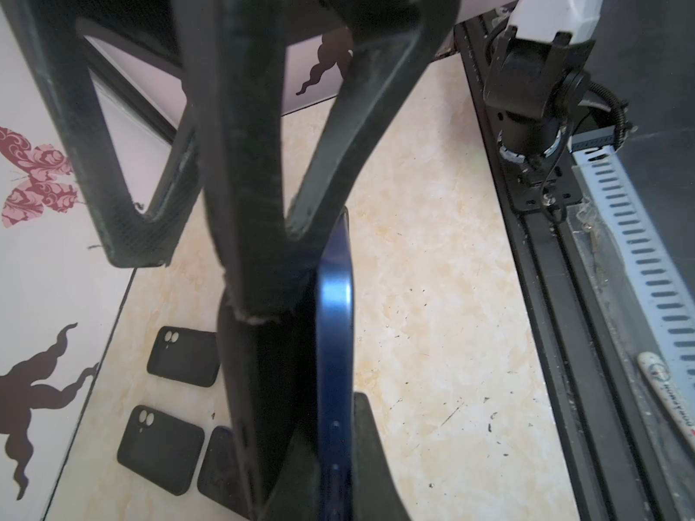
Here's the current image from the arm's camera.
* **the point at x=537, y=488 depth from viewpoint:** 280 mm
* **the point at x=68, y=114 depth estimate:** 64 mm
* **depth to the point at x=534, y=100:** 305 mm
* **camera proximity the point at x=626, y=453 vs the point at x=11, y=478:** The point at x=626, y=453
